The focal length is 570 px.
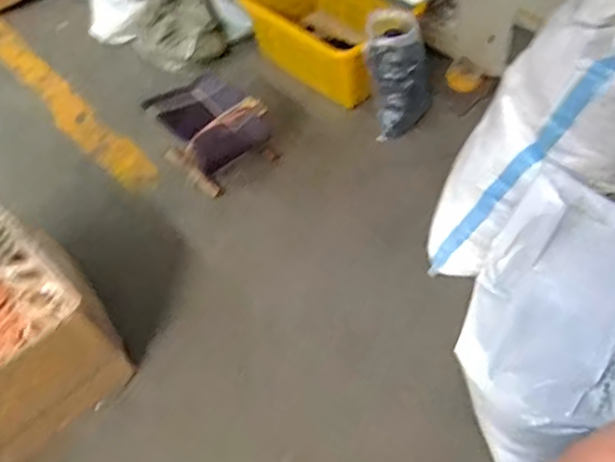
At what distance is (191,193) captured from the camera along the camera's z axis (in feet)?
5.817

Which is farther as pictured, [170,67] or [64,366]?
[170,67]

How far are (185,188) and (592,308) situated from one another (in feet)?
3.895

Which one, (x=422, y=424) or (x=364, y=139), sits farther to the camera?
(x=364, y=139)

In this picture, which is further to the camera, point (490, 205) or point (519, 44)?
point (519, 44)

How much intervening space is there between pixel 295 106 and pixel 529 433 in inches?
50.07

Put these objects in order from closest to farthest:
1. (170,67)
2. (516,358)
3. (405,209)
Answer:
(516,358) < (405,209) < (170,67)

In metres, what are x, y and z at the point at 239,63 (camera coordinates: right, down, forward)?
(-0.252, -0.623, 2.122)

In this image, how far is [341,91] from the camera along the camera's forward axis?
192.1 centimetres

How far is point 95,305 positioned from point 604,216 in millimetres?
1100

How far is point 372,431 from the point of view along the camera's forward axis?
1.378m

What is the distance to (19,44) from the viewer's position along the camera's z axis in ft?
6.882

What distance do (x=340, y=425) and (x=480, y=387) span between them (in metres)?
0.370

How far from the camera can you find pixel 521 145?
51.28 inches

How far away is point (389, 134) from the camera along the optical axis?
69.87 inches

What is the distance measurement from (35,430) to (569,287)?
3.991ft

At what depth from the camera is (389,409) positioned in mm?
1386

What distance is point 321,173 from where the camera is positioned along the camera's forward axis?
1.764 metres

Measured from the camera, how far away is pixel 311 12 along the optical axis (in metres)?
2.179

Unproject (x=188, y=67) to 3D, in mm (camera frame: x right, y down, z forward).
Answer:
(-441, -611, 2147)

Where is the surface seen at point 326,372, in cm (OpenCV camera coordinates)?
(4.8, 34.7, 142.5)

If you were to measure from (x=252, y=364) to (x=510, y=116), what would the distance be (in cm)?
85.8

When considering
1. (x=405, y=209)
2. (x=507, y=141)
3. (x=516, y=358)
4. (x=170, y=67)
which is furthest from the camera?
(x=170, y=67)
